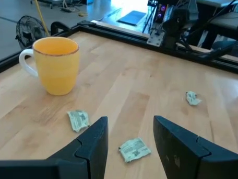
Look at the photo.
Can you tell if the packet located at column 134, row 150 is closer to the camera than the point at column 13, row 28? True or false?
True.

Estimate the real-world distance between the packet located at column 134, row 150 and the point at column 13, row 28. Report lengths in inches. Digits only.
132.0

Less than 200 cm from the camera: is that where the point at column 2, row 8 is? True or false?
False.

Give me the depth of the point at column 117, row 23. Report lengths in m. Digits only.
3.552

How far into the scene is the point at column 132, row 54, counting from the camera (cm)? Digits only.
58.8

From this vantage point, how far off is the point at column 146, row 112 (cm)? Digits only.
36.4

